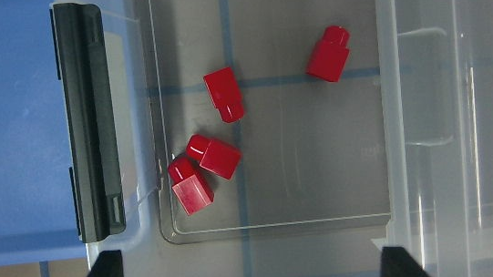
the blocks aperture needed:
3.3 cm
depth at the blocks:
44.3 cm
the blocks length estimate:
5.8 cm
